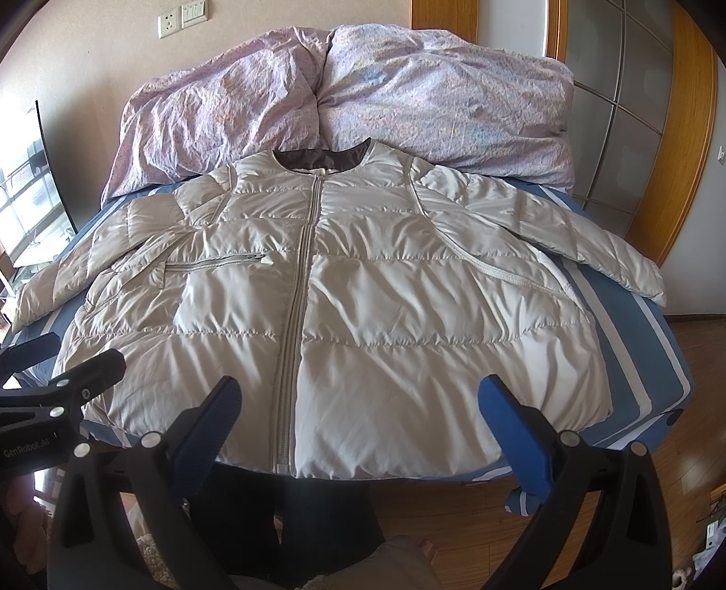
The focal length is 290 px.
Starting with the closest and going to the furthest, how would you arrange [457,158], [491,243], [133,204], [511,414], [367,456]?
[511,414] < [367,456] < [491,243] < [133,204] < [457,158]

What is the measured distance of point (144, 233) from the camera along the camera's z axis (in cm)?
32.8

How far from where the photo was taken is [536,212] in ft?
1.250

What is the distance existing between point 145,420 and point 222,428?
11.9cm

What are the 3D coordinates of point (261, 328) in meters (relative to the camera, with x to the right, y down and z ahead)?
(-0.078, 0.025, 0.210)

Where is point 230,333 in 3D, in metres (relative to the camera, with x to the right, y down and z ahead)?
(-0.102, 0.030, 0.206)

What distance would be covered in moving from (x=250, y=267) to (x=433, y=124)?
1.484 feet

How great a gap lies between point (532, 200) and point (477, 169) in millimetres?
169

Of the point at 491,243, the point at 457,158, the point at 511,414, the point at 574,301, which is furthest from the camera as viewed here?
the point at 457,158

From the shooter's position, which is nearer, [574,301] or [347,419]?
[347,419]

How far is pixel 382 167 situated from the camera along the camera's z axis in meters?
0.468

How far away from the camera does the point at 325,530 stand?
10.27 inches

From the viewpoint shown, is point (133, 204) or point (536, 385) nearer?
point (536, 385)

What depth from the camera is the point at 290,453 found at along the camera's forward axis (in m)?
0.160

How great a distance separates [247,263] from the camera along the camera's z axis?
26.7 centimetres

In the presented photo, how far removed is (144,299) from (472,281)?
327 mm

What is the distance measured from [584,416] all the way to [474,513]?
0.725m

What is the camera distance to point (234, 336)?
20.5cm

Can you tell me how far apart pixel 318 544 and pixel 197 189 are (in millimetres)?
572

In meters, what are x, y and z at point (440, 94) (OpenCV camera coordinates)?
(0.151, -0.391, 0.447)

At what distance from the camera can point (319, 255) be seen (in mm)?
275

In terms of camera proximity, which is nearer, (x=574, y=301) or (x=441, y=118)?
(x=574, y=301)

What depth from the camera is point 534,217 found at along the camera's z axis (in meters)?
0.371
